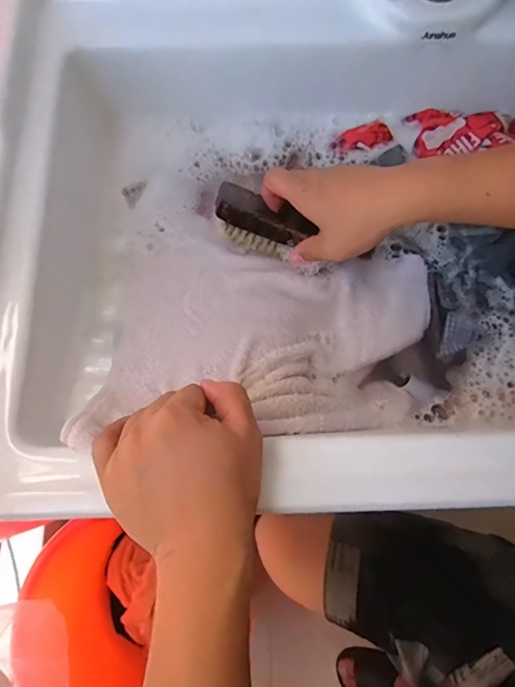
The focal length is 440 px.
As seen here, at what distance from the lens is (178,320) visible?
0.406 meters

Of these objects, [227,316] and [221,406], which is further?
[227,316]

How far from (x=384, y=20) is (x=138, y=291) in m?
0.350

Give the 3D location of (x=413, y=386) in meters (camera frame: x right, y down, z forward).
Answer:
(0.149, 0.041, 0.418)

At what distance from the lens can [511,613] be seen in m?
0.402

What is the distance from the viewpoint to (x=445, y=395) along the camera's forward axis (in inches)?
16.12

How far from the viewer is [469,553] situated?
44.6 centimetres

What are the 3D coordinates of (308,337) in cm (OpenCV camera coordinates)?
(5.0, -0.6, 42.8)

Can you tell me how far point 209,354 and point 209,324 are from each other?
35 millimetres

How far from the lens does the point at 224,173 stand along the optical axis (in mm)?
488

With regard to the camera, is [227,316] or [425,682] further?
[425,682]

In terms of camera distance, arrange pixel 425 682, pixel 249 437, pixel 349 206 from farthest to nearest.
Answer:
pixel 425 682 → pixel 349 206 → pixel 249 437

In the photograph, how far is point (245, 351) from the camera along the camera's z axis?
389 mm

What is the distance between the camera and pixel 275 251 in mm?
455

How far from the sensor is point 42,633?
0.421 metres

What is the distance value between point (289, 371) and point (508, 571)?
0.299 m

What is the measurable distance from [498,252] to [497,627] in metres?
0.355

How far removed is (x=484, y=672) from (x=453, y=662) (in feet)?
0.136

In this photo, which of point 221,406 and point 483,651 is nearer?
point 221,406

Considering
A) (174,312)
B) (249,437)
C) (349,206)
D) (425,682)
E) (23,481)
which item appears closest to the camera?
(249,437)

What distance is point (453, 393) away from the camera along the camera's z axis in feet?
1.347

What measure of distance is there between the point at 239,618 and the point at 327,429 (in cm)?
15.5

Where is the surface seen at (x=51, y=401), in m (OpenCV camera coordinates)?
(-0.165, 0.046, 0.349)
